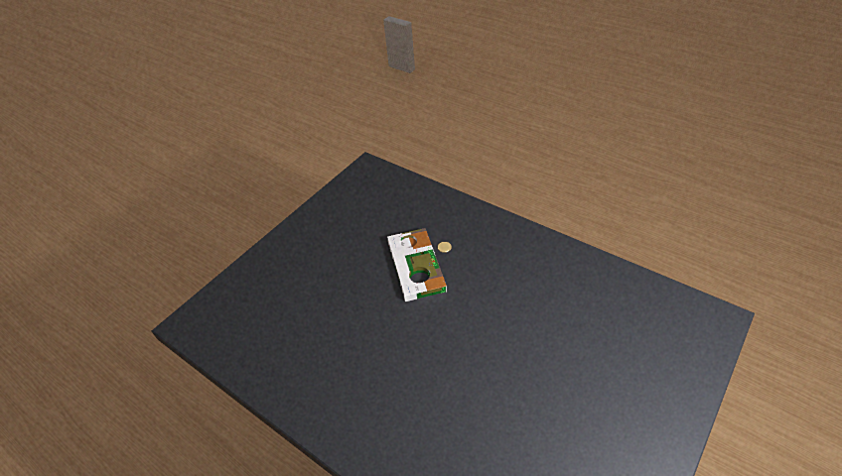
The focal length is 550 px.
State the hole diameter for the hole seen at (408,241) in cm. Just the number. 3
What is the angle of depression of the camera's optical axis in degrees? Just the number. 46
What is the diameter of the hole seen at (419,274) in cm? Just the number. 4
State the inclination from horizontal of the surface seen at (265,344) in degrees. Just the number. 0
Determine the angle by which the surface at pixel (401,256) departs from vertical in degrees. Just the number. 90
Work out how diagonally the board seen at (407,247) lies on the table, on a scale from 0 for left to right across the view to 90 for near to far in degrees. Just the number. 76
